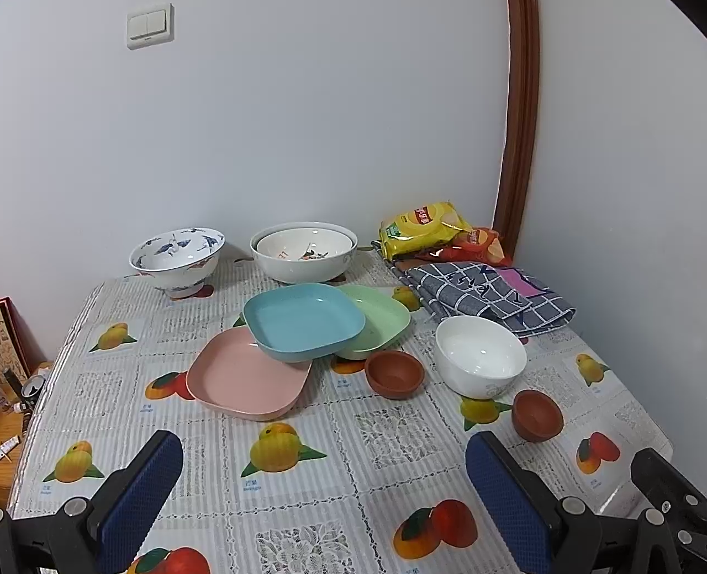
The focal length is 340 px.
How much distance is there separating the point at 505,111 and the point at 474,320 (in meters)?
0.614

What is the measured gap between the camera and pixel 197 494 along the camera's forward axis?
255 mm

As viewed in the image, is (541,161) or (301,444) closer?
(301,444)

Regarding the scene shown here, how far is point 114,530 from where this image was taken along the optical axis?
5.0 centimetres

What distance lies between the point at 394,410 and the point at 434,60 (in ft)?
2.347

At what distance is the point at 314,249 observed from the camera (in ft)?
2.284

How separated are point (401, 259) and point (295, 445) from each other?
18.51 inches

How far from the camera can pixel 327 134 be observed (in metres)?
0.649

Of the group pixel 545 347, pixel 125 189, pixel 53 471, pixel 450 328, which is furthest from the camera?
pixel 125 189

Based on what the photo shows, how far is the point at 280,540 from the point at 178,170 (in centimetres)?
64.3

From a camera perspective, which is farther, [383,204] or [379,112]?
[383,204]

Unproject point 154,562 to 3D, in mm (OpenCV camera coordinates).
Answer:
(-171, 234, 183)

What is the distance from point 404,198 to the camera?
0.766 metres

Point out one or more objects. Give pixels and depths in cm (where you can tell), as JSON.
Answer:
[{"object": "large white bowl", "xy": [304, 252]}, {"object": "checked grey cloth", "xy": [488, 297]}, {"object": "blue square plate", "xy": [304, 322], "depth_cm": 44.7}, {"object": "blue-patterned bowl", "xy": [177, 259]}, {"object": "plain white bowl", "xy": [480, 355], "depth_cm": 43.9}, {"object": "pink plate", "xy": [248, 377], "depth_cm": 39.5}]

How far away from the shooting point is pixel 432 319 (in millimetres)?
537

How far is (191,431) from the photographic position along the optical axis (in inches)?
12.60

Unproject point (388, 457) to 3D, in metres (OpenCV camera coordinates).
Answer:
(0.039, 0.172, 0.315)

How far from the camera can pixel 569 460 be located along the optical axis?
308 mm
